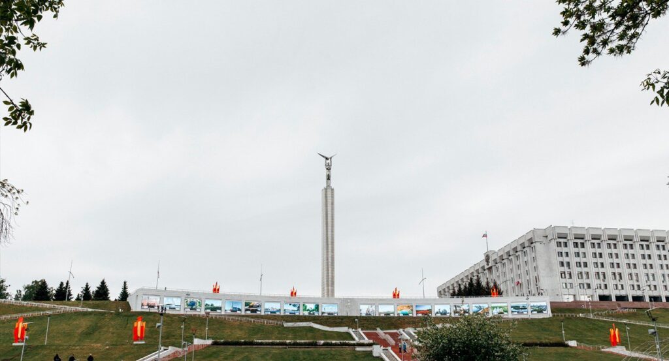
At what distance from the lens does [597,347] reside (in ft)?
248

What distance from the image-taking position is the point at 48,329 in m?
73.4

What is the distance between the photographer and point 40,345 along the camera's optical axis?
66.2 metres

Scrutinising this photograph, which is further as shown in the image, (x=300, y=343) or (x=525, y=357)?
(x=300, y=343)

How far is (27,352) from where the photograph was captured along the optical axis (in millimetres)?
60969

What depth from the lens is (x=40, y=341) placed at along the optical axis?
2840 inches

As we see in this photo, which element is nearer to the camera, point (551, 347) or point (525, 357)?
point (525, 357)

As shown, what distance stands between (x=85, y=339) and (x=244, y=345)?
79.7ft

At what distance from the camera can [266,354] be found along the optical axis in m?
62.2

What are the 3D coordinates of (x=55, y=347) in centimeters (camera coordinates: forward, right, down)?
(6425, -3450, 2066)

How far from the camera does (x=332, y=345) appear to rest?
236 ft

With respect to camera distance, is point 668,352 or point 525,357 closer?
point 525,357

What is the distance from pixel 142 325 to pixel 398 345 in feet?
121

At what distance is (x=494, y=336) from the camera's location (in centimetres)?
4144

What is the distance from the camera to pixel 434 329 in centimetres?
4344

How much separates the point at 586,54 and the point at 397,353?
6274 centimetres

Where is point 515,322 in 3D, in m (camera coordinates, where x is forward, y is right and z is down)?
(46.84, 16.33, 12.83)

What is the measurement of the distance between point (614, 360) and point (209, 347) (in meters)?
50.3

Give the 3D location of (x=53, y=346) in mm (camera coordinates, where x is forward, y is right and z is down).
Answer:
(64812, -34960, 20756)

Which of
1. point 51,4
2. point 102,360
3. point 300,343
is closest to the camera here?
point 51,4

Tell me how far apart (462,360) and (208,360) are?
3060cm

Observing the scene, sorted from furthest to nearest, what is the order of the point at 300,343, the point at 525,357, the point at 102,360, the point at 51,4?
the point at 300,343 > the point at 102,360 > the point at 525,357 > the point at 51,4

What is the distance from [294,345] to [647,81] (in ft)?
213
